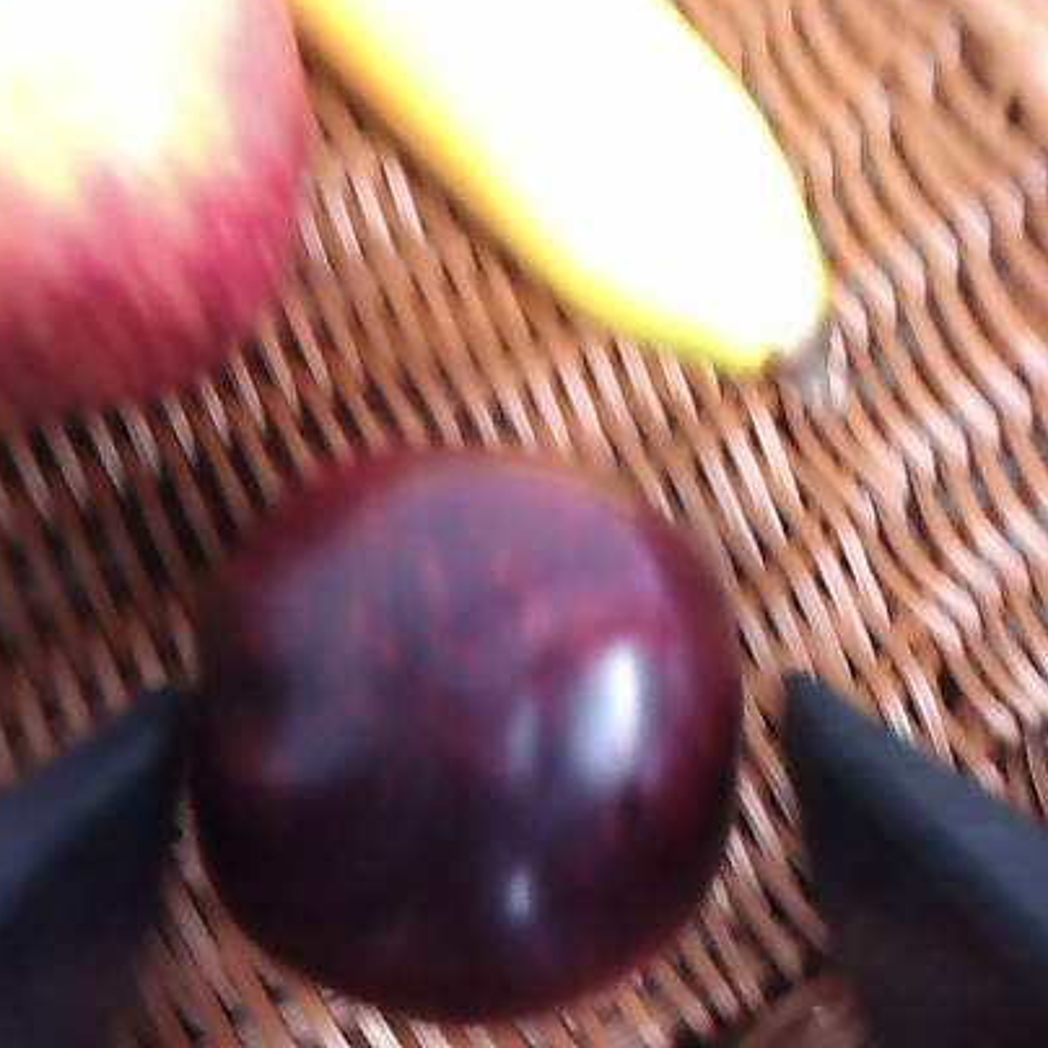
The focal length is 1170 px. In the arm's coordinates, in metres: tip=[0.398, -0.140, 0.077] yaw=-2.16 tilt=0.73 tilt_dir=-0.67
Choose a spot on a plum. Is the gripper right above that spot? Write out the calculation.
Plum: at (465, 732)
Where the gripper would land: (499, 710)
Error right in the image ≈ -0.004 m
Error up in the image ≈ -0.005 m
Image right, in the arm's axes = (cos(yaw), sin(yaw)) = (cos(-2.16), sin(-2.16)) = (-0.556, -0.831)
Image up, in the arm's axes = (-sin(yaw), cos(yaw)) = (0.831, -0.556)
Move = error right * image right + error up * image up = -0.004 * (-0.556, -0.831) + (-0.005) * (0.831, -0.556) = (-0.002, 0.006) m
Target = tip + move = (0.398, -0.140) + (-0.002, 0.006) = (0.396, -0.134) m
Length of the move = sqrt((-0.002)^2 + 0.006^2) = 0.006 m
Lined up (within 0.02 m)? 0.006 < 0.02, so yes
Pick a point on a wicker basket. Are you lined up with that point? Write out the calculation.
Wicker basket: at (1041, 478)
Where the gripper would land: (499, 710)
Error right in the image ≈ 0.071 m
Error up in the image ≈ 0.031 m
Image right, in the arm's axes = (cos(yaw), sin(yaw)) = (cos(-2.16), sin(-2.16)) = (-0.556, -0.831)
Image up, in the arm's axes = (-sin(yaw), cos(yaw)) = (0.831, -0.556)
Move = error right * image right + error up * image up = 0.071 * (-0.556, -0.831) + 0.031 * (0.831, -0.556) = (-0.014, -0.076) m
Target = tip + move = (0.398, -0.140) + (-0.014, -0.076) = (0.384, -0.216) m
Length of the move = sqrt((-0.014)^2 + (-0.076)^2) = 0.077 m
Lined up (within 0.02 m)? 0.077 >= 0.02, so no
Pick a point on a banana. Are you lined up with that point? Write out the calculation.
Banana: at (522, 92)
Where the gripper would land: (499, 710)
Error right in the image ≈ 0.004 m
Error up in the image ≈ 0.076 m
Image right, in the arm's axes = (cos(yaw), sin(yaw)) = (cos(-2.16), sin(-2.16)) = (-0.556, -0.831)
Image up, in the arm's axes = (-sin(yaw), cos(yaw)) = (0.831, -0.556)
Move = error right * image right + error up * image up = 0.004 * (-0.556, -0.831) + 0.076 * (0.831, -0.556) = (0.061, -0.046) m
Target = tip + move = (0.398, -0.140) + (0.061, -0.046) = (0.459, -0.186) m
Length of the move = sqrt(0.061^2 + (-0.046)^2) = 0.076 m
Lined up (within 0.02 m)? 0.076 >= 0.02, so no
